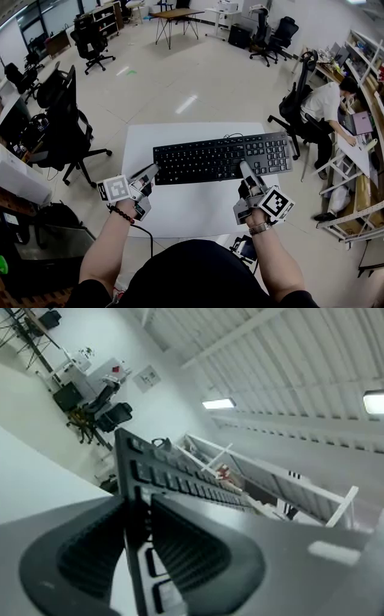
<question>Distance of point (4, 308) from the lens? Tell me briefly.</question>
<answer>Point (4, 308) sits 165 centimeters from the camera.</answer>
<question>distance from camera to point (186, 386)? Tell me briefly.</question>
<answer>Point (186, 386) sits 417 centimeters from the camera.</answer>
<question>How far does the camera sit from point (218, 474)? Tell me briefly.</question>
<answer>The camera is separated from point (218, 474) by 272 centimeters.</answer>
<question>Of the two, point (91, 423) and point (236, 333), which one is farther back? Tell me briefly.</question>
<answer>Between point (91, 423) and point (236, 333), the greater distance from the camera belongs to point (91, 423).</answer>
